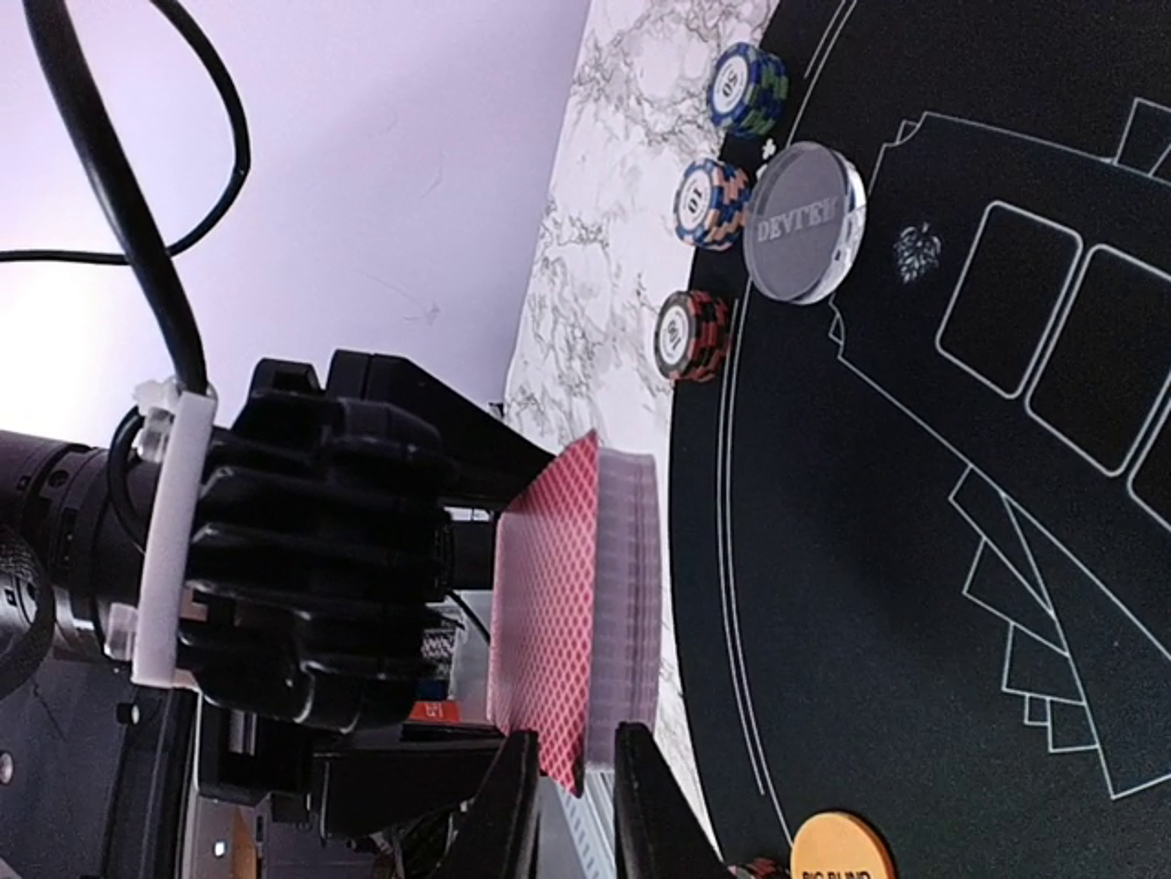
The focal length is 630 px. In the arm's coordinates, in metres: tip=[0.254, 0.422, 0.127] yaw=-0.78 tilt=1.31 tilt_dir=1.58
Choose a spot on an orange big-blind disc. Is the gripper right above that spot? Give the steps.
Orange big-blind disc: at (835, 846)
Going straight down, the gripper lands at: (602, 752)
Offset right in the picture ≈ -0.056 m (measured parallel to the ground, though from here the point appears right of the landing spot)
Offset up in the picture ≈ -0.060 m
Picture right, in the arm's axes = (cos(yaw), sin(yaw)) = (cos(-0.78), sin(-0.78)) = (0.711, -0.703)
Picture up, in the arm's axes = (-sin(yaw), cos(yaw)) = (0.703, 0.711)
Move = offset right · picture right + offset up · picture up = -0.056 · (0.711, -0.703) + (-0.060) · (0.703, 0.711) = (-0.082, -0.003) m
Target = tip + move = (0.254, 0.422) + (-0.082, -0.003) = (0.172, 0.419) m
Distance to move = √((-0.082)² + (-0.003)²) = 0.082 m
Lined up (within 0.02 m)? 0.082 ≥ 0.02, so no
